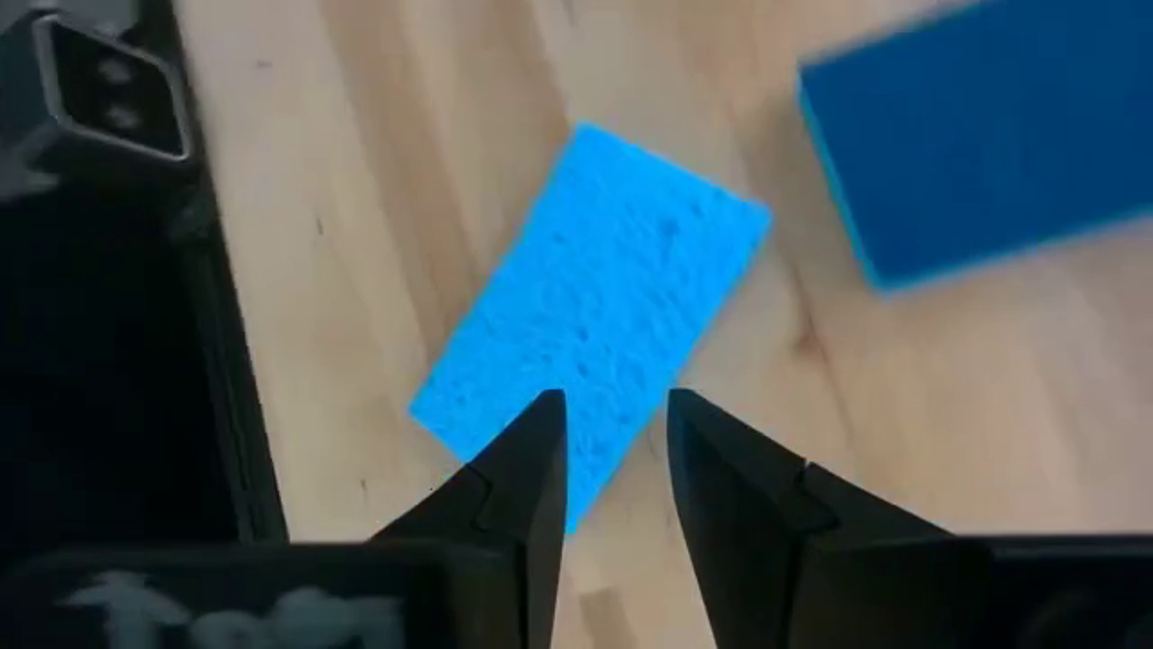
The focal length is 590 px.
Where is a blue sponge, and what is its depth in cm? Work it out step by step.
Location: (593, 314)
Edges: (496, 268), (676, 375)
Size in pixels = sqrt((676 - 496)**2 + (375 - 268)**2) = 209 px
True size ~ 6.2 cm
Depth = focal length * true size / size in pixels = 590 * 6.2 / 209 = 17.5 cm
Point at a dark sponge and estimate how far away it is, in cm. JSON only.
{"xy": [982, 134], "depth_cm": 14.4}
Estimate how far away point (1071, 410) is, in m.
0.143
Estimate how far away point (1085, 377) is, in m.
0.142
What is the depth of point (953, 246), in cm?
14.3
